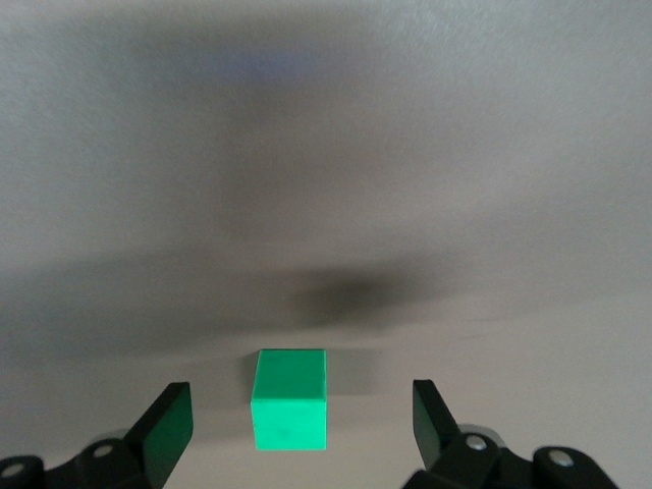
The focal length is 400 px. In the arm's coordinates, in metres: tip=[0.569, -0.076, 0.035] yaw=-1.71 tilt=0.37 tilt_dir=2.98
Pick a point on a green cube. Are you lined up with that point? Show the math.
Green cube: at (290, 399)
Spot straight below the gripper: (307, 324)
Gap right in the image ≈ -0.006 m
Gap up in the image ≈ -0.019 m
Image right, in the arm's axes = (cos(yaw), sin(yaw)) = (cos(-1.71), sin(-1.71)) = (-0.139, -0.990)
Image up, in the arm's axes = (-sin(yaw), cos(yaw)) = (0.990, -0.139)
Move = gap right × image right + gap up × image up = -0.006 × (-0.139, -0.990) + (-0.019) × (0.990, -0.139) = (-0.018, 0.009) m
Goal = tip + move = (0.569, -0.076) + (-0.018, 0.009) = (0.551, -0.067) m
Distance to move = √((-0.018)² + 0.009²) = 0.02012 m
Lined up (within 0.02 m)? 0.02012 ≥ 0.02, so no
